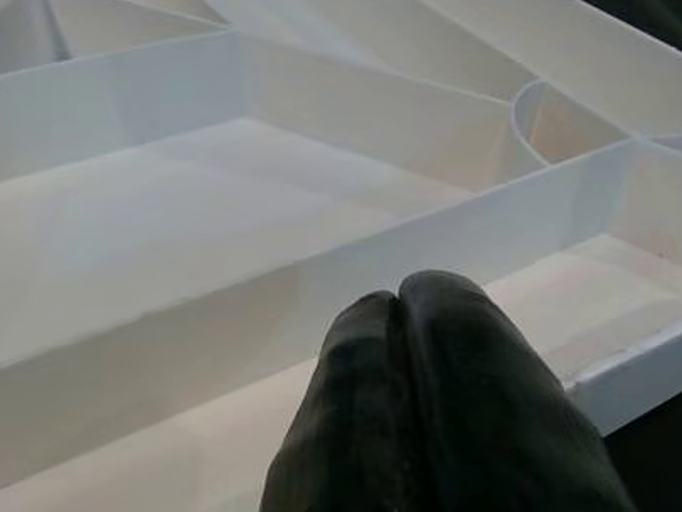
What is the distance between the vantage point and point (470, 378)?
0.216 ft

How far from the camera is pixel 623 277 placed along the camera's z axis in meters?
0.158

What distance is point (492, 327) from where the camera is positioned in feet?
0.246

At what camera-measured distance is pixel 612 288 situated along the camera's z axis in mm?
154

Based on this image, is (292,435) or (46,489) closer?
(292,435)

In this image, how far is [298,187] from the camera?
18.0cm

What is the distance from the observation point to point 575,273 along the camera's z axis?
0.156 meters

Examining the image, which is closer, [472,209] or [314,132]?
[472,209]

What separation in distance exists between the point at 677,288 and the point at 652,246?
0.043ft

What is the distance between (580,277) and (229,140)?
104 millimetres

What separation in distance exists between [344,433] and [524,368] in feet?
0.066

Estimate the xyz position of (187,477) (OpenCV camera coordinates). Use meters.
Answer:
(-0.027, 0.040, 0.124)

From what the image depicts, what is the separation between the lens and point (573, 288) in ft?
0.500

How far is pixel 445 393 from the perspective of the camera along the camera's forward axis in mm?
65

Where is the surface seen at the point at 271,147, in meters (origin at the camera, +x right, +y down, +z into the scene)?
(-0.020, -0.031, 0.195)

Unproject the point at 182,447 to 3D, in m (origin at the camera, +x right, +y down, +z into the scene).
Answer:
(-0.029, 0.035, 0.128)

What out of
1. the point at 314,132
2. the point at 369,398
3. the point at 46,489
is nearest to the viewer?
the point at 369,398

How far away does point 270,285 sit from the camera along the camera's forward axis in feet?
0.413

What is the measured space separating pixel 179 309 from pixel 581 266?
0.093 m

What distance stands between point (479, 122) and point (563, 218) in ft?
0.113

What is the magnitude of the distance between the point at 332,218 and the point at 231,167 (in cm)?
3.6

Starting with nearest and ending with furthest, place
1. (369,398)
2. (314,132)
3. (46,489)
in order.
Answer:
(369,398) < (46,489) < (314,132)

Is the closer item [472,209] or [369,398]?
[369,398]
